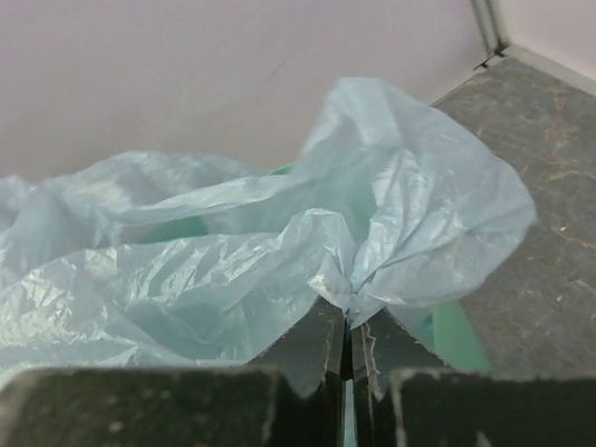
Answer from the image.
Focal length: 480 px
The camera sees the point at (97, 111) at a depth of 663 mm.
The vector from the point at (470, 306) to the point at (111, 60) has a length of 523 mm.
The range from the camera to the point at (397, 36) is 699 mm.
Seen from the camera, the point at (111, 60) lies at a depth of 633 mm.
The camera depth at the point at (470, 306) is 448 mm.
